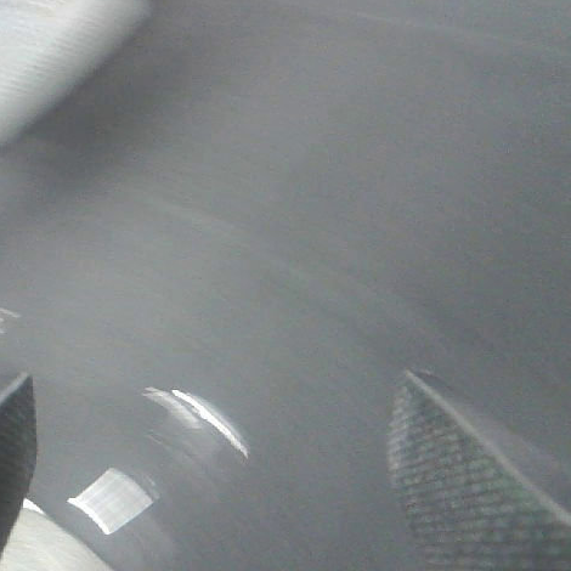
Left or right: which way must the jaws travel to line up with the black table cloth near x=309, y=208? right
